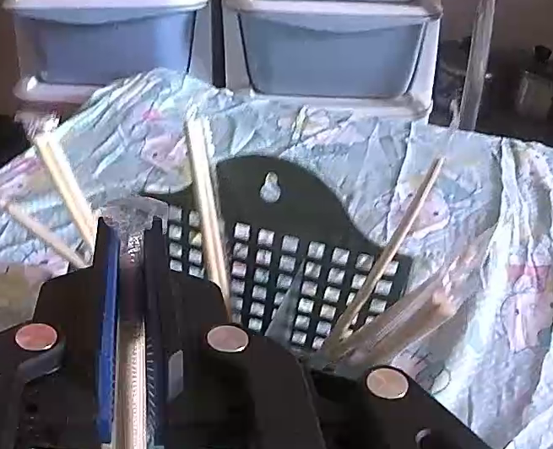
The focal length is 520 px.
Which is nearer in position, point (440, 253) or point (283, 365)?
point (283, 365)

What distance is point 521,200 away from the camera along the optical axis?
526mm

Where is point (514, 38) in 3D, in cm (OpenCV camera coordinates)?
(57.2, -37.7, 105.3)

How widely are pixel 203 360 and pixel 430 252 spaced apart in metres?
0.410

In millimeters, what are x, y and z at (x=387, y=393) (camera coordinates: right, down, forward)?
(19, 27, 78)

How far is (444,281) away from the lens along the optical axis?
0.570 feet

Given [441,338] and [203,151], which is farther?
[441,338]

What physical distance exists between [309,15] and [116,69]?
32.3 centimetres

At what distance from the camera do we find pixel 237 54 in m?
0.803

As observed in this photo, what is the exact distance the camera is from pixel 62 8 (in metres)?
0.691

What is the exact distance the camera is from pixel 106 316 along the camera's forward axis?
0.085 meters

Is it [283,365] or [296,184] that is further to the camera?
[296,184]

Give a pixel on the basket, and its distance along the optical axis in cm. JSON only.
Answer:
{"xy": [303, 271], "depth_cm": 30.5}

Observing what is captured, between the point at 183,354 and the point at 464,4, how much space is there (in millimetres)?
1086

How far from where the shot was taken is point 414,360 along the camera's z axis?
36.8 cm

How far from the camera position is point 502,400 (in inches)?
13.23

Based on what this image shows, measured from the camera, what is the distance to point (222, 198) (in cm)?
29.7

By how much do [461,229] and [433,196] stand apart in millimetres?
56
